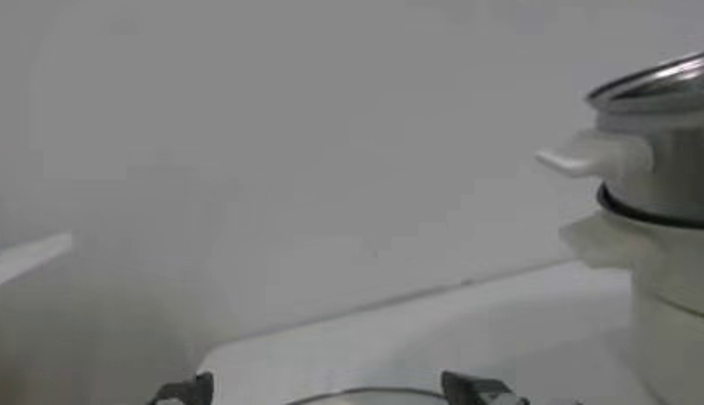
Next, the distance between the point at (x=132, y=139) and the point at (x=92, y=28).
A: 4.6 cm
B: 14.0 cm
C: 8.0 cm
D: 2.7 cm
B
how far is it the point at (x=26, y=259) to the point at (x=336, y=272)
A: 80.8 cm
B: 36.2 cm
C: 54.0 cm
B
Check whether the distance from the camera to the point at (x=92, y=28) exceeds 30 cm.
A: Yes
B: No
A
